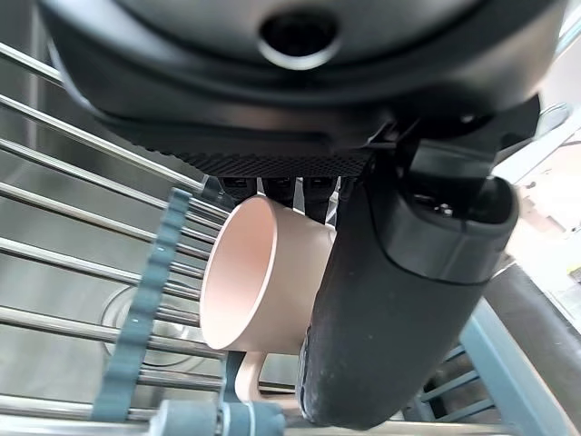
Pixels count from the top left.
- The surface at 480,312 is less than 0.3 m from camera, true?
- yep
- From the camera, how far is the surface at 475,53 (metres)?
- around 0.042 m
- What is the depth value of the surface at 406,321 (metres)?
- around 0.066 m
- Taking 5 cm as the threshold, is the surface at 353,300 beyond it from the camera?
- yep
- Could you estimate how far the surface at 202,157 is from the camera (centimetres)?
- around 8.1 cm
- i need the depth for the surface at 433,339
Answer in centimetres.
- around 6.8 cm
